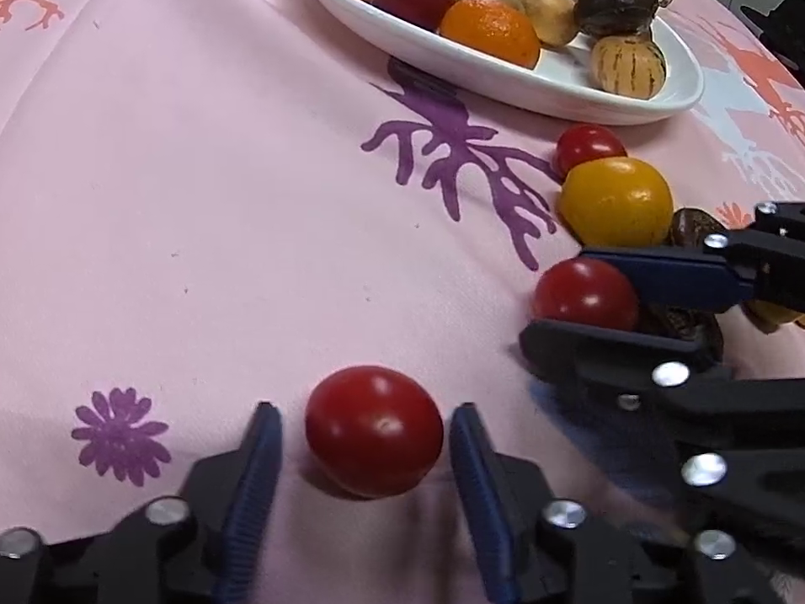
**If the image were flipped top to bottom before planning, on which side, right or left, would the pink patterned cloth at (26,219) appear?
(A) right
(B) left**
B

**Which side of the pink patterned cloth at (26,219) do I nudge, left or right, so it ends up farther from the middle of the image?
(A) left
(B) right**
B

